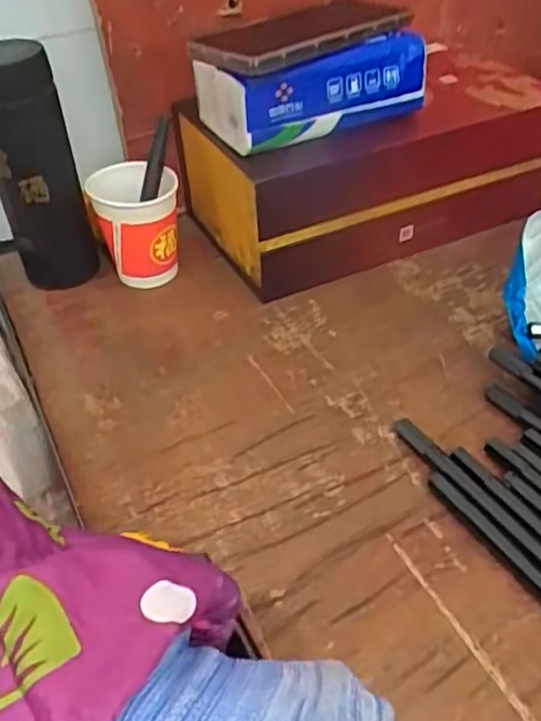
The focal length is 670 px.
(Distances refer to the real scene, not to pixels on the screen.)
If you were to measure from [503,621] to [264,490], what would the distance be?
5.97 inches

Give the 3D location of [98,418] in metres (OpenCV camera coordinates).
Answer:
(-0.119, 0.040, 0.461)

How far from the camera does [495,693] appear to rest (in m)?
0.315

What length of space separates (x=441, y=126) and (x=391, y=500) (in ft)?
1.013

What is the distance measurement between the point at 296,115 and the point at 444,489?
295mm

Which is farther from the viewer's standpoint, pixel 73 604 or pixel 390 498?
pixel 390 498

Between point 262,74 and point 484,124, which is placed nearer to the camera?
point 262,74

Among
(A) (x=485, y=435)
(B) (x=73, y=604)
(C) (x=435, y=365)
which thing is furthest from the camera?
(C) (x=435, y=365)

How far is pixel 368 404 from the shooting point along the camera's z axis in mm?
467

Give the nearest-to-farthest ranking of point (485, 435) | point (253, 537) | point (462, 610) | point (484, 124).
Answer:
1. point (462, 610)
2. point (253, 537)
3. point (485, 435)
4. point (484, 124)

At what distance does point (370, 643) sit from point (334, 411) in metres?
0.167

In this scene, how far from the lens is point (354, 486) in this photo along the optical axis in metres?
0.411

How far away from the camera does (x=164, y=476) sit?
422 millimetres

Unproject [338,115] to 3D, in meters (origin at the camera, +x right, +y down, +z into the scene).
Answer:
(0.052, -0.185, 0.506)

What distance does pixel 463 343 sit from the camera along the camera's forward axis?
51.0 cm

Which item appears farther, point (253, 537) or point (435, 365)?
point (435, 365)

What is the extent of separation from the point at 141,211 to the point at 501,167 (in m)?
0.312

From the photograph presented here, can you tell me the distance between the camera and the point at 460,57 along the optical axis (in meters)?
0.645

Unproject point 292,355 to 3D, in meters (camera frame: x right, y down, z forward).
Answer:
(0.017, -0.004, 0.502)

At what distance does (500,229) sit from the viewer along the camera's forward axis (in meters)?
0.623

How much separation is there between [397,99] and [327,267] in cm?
14.3

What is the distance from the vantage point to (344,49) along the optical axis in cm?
48.8

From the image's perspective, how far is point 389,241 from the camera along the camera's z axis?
58.1 cm
